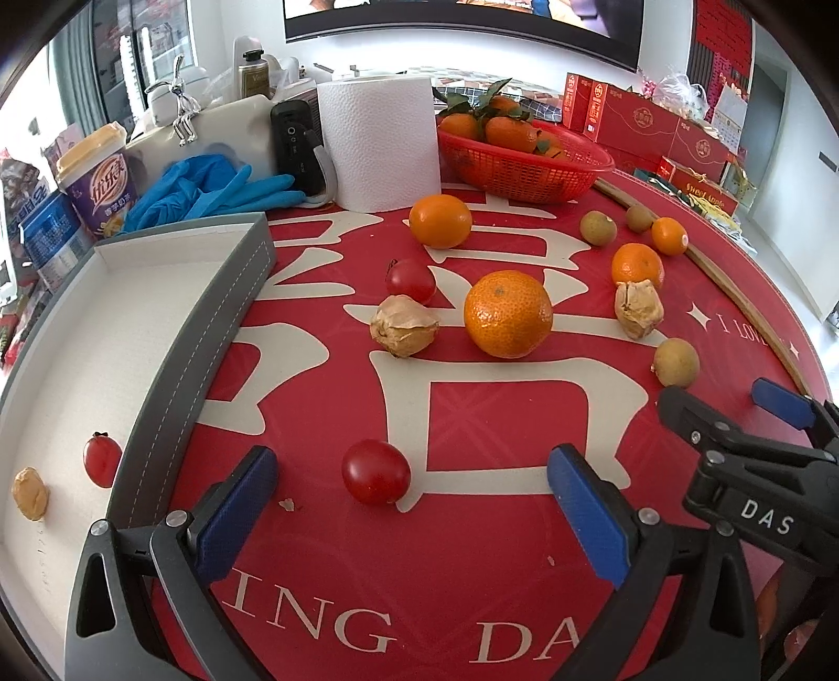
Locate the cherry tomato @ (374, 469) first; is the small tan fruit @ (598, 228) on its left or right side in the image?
right
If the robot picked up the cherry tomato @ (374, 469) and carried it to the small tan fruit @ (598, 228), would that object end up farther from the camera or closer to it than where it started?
farther
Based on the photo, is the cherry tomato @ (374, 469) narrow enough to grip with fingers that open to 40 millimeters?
yes
